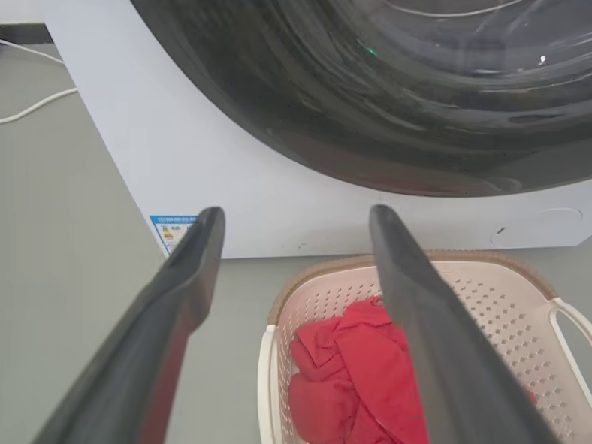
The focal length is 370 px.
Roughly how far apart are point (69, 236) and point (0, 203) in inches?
6.06

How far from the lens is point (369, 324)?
45.4cm

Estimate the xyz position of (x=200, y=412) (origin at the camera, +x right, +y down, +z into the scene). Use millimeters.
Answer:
(-113, 225, 453)

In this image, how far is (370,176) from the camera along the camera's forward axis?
314 mm

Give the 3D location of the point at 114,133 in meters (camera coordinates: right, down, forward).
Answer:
(-0.153, -0.075, 0.308)

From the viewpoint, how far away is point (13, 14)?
0.786 m

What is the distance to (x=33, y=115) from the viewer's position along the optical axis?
28.47 inches

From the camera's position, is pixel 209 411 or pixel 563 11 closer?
pixel 563 11

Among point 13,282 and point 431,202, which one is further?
point 13,282

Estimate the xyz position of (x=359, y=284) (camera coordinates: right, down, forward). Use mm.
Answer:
(72, 70, 424)

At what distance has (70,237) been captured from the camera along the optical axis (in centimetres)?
57.5

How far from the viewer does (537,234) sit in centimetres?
50.7

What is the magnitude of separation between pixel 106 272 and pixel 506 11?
569mm

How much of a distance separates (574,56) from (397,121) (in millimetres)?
142

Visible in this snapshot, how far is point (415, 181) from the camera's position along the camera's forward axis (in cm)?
32.0

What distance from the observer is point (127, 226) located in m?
0.588

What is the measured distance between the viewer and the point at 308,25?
8.46 inches

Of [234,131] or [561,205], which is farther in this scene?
[561,205]

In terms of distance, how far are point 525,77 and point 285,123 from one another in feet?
0.617

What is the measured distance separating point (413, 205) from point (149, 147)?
286 millimetres

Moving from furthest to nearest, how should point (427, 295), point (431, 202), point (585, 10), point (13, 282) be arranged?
1. point (13, 282)
2. point (431, 202)
3. point (585, 10)
4. point (427, 295)

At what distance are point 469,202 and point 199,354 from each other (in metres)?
0.384

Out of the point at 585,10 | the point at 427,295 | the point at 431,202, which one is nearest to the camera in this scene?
the point at 427,295
